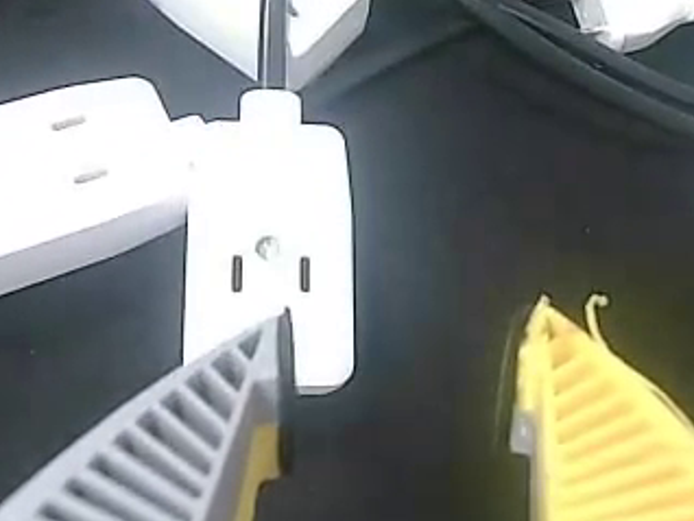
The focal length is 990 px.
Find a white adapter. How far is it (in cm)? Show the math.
Position in the image: (25, 190)
Endpoints: (29, 96), (85, 264)
Size in the image = sqrt((85 - 29)^2 + (264 - 96)^2) = 177 px
Physical size ≈ 3.3 cm
Distance from the camera = focal length * physical size / size in the image = 990 * 3.3 / 177 = 18.5 cm
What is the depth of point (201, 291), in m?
0.17
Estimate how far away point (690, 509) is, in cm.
9.6
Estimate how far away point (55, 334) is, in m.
0.19
